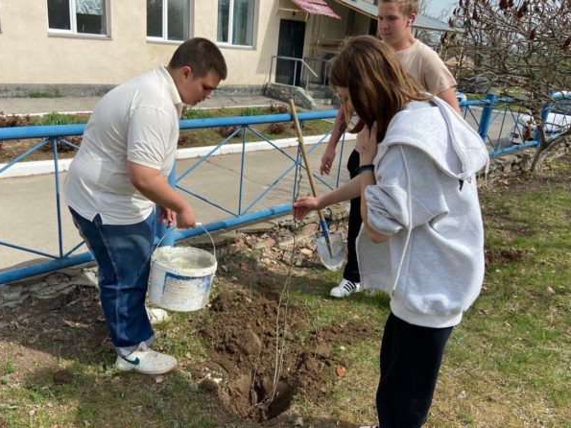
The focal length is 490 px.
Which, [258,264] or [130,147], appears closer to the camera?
[130,147]

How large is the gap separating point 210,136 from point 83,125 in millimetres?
5431

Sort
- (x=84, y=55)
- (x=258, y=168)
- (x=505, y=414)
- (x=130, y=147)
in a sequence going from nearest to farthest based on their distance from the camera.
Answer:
1. (x=130, y=147)
2. (x=505, y=414)
3. (x=258, y=168)
4. (x=84, y=55)

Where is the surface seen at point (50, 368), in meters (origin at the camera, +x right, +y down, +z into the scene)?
(-1.15, 0.75, 2.39)

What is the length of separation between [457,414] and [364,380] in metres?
0.47

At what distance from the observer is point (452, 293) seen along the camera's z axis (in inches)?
62.0

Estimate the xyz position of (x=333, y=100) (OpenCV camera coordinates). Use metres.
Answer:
(1.36, -3.22, 13.91)

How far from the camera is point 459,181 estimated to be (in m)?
1.48

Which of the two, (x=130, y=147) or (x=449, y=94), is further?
(x=449, y=94)

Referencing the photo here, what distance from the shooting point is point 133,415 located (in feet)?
7.18

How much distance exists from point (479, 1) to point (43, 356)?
4.87 meters

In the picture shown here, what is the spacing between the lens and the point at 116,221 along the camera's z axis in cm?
213

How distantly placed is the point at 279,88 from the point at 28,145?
7.89 metres

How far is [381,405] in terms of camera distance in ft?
6.31

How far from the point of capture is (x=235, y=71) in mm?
13091

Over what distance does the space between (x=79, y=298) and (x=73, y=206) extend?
0.95 metres

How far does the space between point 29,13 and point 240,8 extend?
18.6ft

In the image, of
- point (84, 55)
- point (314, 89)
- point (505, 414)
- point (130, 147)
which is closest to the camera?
point (130, 147)

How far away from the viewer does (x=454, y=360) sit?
2.80m

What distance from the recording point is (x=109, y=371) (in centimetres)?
241

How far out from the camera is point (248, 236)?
3.89m

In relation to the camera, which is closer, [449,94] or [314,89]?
[449,94]

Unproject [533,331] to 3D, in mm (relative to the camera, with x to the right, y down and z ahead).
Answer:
(1574, 748, 3143)
